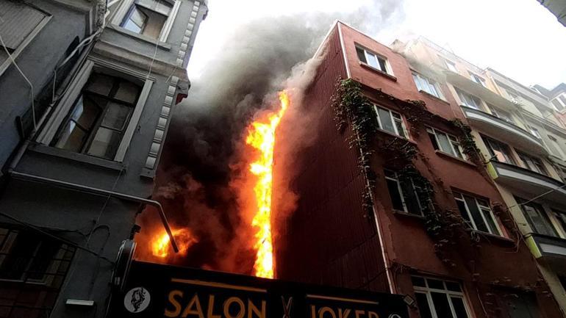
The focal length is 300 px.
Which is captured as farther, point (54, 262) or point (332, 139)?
point (332, 139)

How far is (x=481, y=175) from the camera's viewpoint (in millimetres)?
12992

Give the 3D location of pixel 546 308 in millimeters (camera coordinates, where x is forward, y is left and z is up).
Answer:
(9625, -8433, -4775)

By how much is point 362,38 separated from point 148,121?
12.6m

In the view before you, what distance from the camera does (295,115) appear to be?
16.2 meters

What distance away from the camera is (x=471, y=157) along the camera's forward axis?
1346cm

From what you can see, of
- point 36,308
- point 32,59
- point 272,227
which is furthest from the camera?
point 272,227

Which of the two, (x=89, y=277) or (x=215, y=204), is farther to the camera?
(x=215, y=204)

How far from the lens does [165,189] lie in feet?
51.6

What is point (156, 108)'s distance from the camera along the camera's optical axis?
272 inches

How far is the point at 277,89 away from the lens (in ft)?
62.6

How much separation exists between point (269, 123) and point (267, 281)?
12.2 metres

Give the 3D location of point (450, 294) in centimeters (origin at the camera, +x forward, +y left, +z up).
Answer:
(844, -469, -379)

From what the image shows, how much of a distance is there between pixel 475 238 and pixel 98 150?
1127 cm

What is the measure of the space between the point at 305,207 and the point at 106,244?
868 cm

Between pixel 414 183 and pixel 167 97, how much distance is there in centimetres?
830

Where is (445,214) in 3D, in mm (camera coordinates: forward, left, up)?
(10094, -5439, -1875)

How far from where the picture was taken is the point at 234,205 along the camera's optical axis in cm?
1634

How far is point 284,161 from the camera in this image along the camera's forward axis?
15.7 metres

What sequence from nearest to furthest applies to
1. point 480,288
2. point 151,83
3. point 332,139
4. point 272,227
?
point 151,83
point 480,288
point 332,139
point 272,227

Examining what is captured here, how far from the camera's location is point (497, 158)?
1408 cm

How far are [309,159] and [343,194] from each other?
3.51m

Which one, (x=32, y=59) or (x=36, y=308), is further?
(x=32, y=59)
